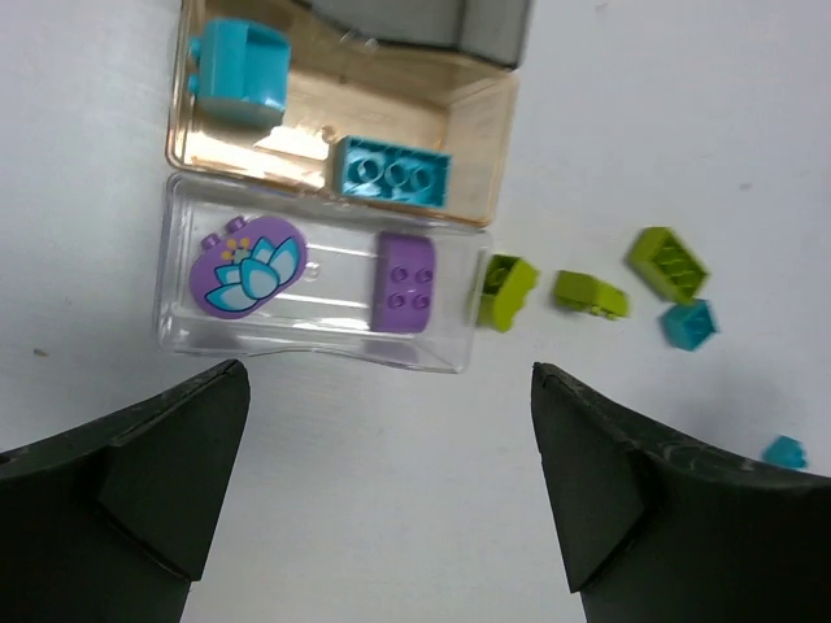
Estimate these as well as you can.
Nudge the purple lego at x=405, y=275 a little rightward in the picture: are the cyan lego at x=240, y=55 and the purple lego at x=405, y=275 then further apart or closer together?
Further apart.
Placing cropped thumbnails of the purple lego at x=405, y=275 and the cyan lego at x=240, y=55 side by side in their original left-to-right order, which would be at the left end, the purple lego at x=405, y=275 or the cyan lego at x=240, y=55?
The cyan lego.
A graduated filter darkens the photo progressively toward its bottom edge. Which of the cyan lego at x=240, y=55 or the purple lego at x=405, y=275 gets darkened more?
The purple lego.
